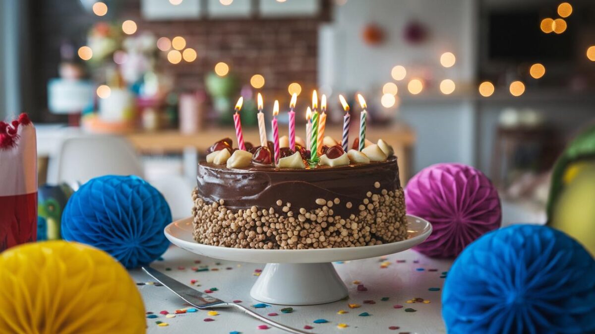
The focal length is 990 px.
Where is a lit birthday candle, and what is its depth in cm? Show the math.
Pixel: (314, 128)
Endpoints: (313, 161), (315, 90)
Size in pixels = √((315 - 313)² + (161 - 90)²) = 71 px
Real size ≈ 8.1 cm
Depth = focal length · real size / size in pixels = 990 · 8.1 / 71 = 112.9 cm
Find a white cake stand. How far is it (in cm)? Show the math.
Pixel: (297, 263)
Endpoints: (173, 243), (431, 233)
Size in pixels = √((431 - 173)² + (243 - 233)²) = 258 px
Real size ≈ 27.6 cm
Depth = focal length · real size / size in pixels = 990 · 27.6 / 258 = 105.9 cm
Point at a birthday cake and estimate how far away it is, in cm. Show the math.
Pixel: (299, 194)
Endpoints: (192, 196), (402, 194)
Size in pixels = √((402 - 192)² + (196 - 194)²) = 210 px
Real size ≈ 22.9 cm
Depth = focal length · real size / size in pixels = 990 · 22.9 / 210 = 108.0 cm
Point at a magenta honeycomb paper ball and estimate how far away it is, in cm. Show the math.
Pixel: (452, 206)
Endpoints: (428, 167), (474, 238)
Size in pixels = √((474 - 428)² + (238 - 167)²) = 85 px
Real size ≈ 10.6 cm
Depth = focal length · real size / size in pixels = 990 · 10.6 / 85 = 123.5 cm
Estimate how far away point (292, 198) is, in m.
1.059
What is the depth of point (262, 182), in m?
1.067
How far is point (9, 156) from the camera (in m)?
1.037
